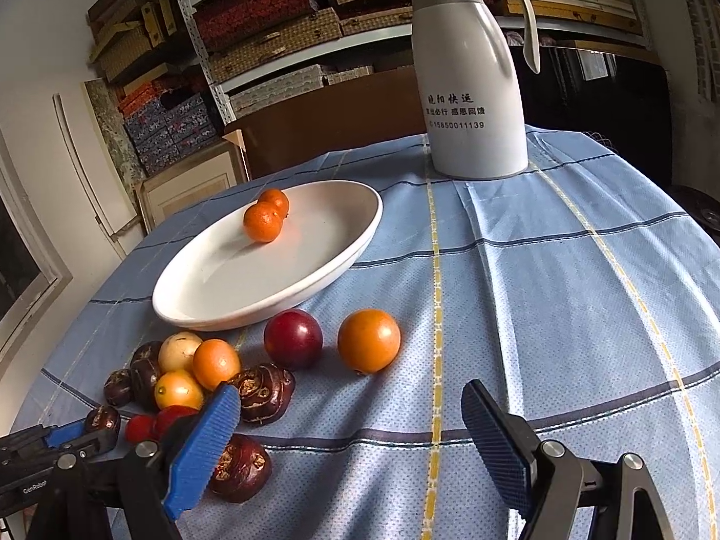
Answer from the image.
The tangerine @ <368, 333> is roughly four centimetres across.
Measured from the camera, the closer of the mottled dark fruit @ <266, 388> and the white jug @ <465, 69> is the mottled dark fruit.
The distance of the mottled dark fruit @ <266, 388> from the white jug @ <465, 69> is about thirty-eight centimetres.
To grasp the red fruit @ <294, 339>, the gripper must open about four centimetres.
